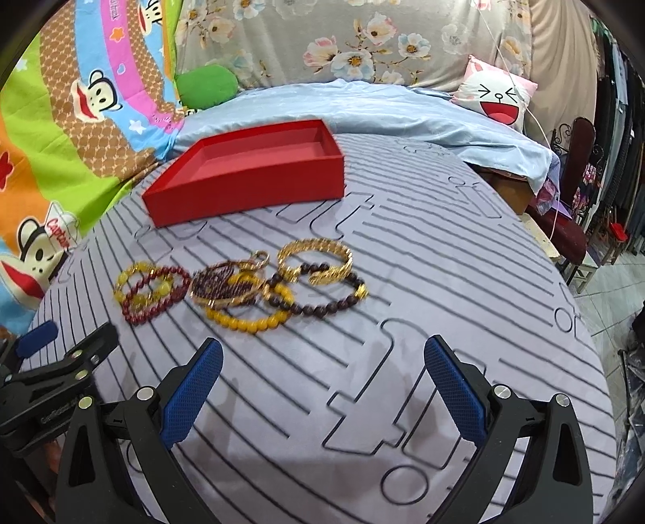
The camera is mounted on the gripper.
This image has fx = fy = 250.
[request] Which object, the spot at pixel (381, 391) or the spot at pixel (528, 242), has more distance to the camera?
[reply] The spot at pixel (528, 242)
[request] camera to the spot at pixel (467, 95) distance pls
[reply] 31.5 inches
[request] I'd like to know the distance between the spot at pixel (343, 309) and the spot at pixel (467, 95).
[reply] 48.7 inches
[request] If I'm looking through this camera, how far away is the spot at pixel (294, 450)?
[reply] 4.2 inches
